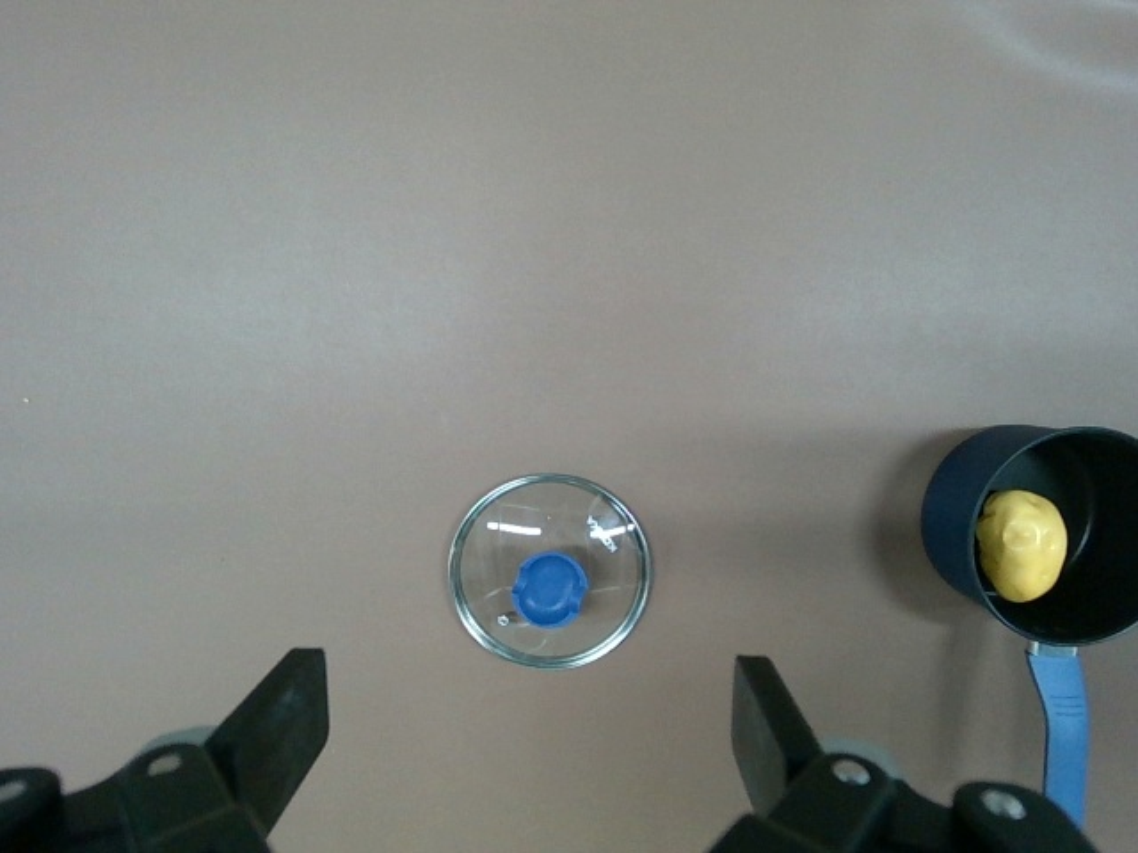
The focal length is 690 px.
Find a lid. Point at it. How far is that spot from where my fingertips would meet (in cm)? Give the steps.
Where the fingertips would meet: at (531, 694), depth: about 16.4 cm
Lid: at (552, 564), depth: about 53.5 cm
Ahead = object depth - fingertip depth = 53.5 - 16.4 = 37.1 cm
Right of the fingertips: about -0.7 cm
Down from the fingertips: about 3.9 cm
Total distance = sqrt(ahead^2 + right^2 + down^2) = sqrt(37.1^2 + (-0.7)^2 + 3.9^2) = 37.3 cm
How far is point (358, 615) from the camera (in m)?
0.592
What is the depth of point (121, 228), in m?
0.556
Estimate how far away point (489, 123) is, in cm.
55.5
